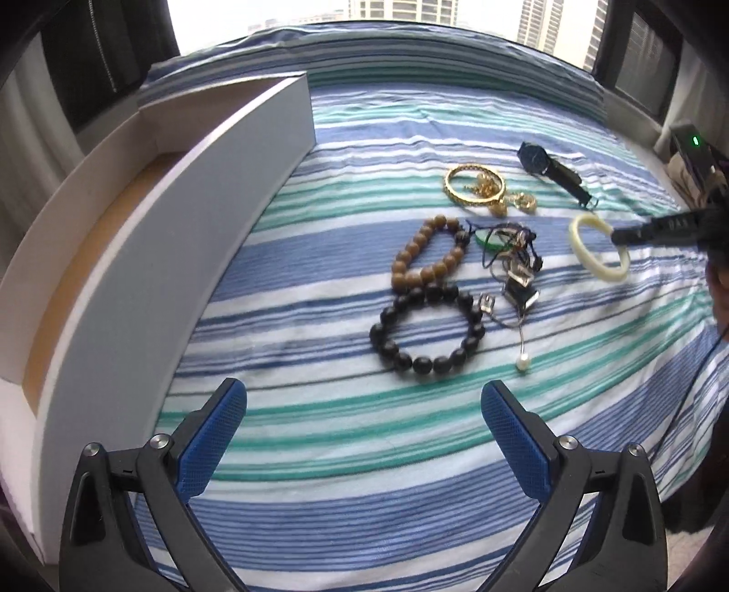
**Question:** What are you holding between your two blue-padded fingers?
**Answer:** I'm not holding anything between them.

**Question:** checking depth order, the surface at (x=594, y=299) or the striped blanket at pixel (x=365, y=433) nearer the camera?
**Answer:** the striped blanket at pixel (x=365, y=433)

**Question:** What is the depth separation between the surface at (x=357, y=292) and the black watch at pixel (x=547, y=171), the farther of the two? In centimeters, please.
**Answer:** about 6 cm

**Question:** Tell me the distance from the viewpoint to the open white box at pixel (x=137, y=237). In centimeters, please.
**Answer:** about 12 cm

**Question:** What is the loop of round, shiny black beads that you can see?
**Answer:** A beaded bracelet

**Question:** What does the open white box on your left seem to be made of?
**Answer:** It seems to be made of cardboard.

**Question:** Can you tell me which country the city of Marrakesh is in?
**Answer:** Morocco

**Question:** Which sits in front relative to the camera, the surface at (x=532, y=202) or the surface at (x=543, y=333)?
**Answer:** the surface at (x=543, y=333)

